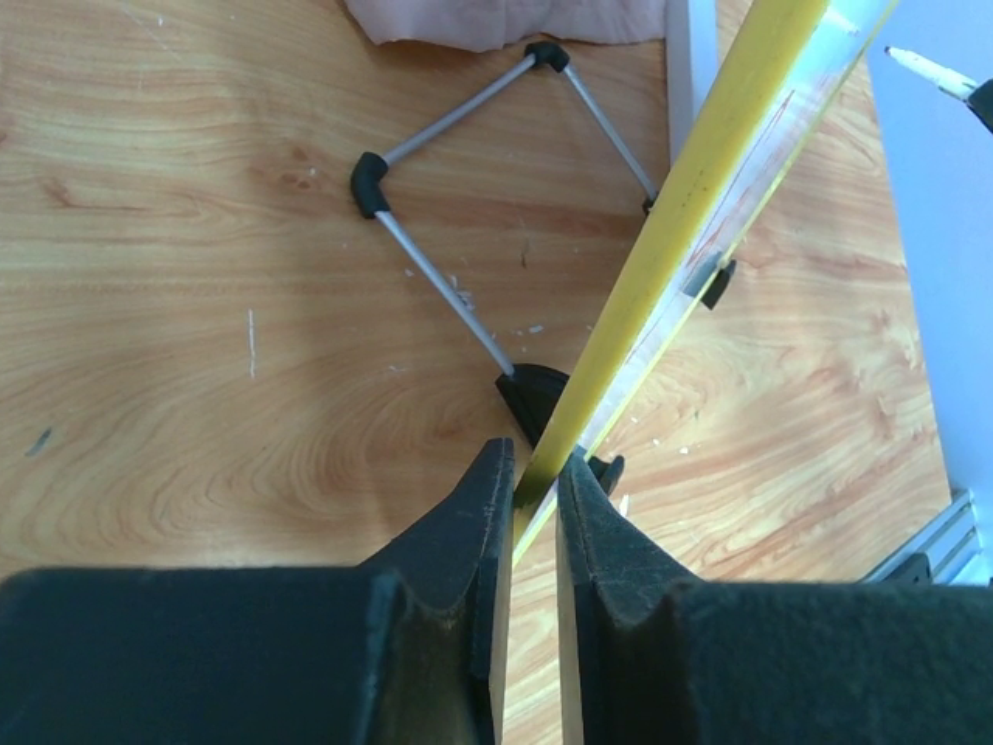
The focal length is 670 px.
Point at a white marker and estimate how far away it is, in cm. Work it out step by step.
Pixel: (958, 86)
Endpoints: (885, 49), (971, 92)
Span in pixels = sqrt((971 - 885)**2 + (92 - 49)**2) = 96 px
Actual span ~ 4.7 cm
Depth = focal length * actual span / span in pixels = 670 * 4.7 / 96 = 32.8 cm
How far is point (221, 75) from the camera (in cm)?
22.5
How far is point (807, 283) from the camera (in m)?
0.535
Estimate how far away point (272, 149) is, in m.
0.234
